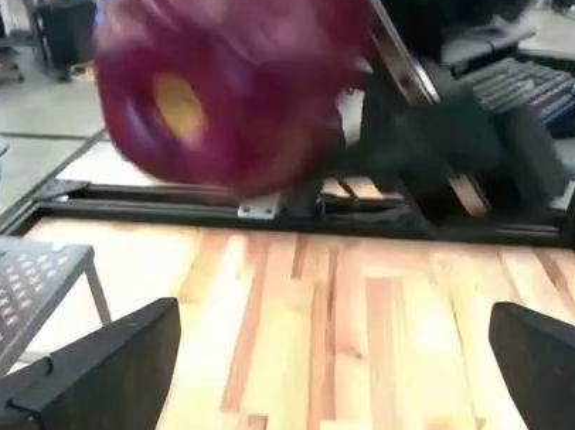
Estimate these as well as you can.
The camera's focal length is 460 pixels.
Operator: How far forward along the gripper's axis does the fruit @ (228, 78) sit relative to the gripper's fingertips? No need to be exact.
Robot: 2cm
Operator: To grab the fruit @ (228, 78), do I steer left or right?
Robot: left
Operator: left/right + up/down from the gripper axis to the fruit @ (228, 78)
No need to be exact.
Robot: left 3cm, then up 5cm
